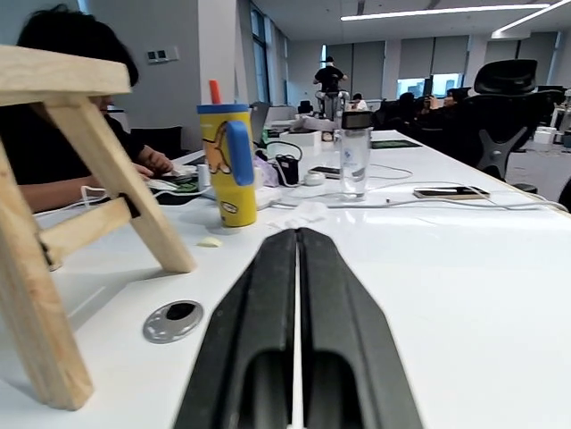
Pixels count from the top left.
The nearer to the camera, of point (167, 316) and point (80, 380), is point (80, 380).
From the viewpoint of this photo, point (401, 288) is 31 centimetres away.
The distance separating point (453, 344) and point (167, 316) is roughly 27 centimetres.
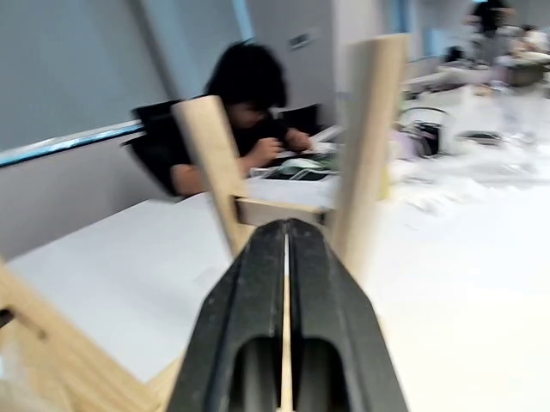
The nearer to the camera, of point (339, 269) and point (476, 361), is point (339, 269).
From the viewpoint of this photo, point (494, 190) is 44 centimetres away.
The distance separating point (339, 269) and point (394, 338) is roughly 22 centimetres.
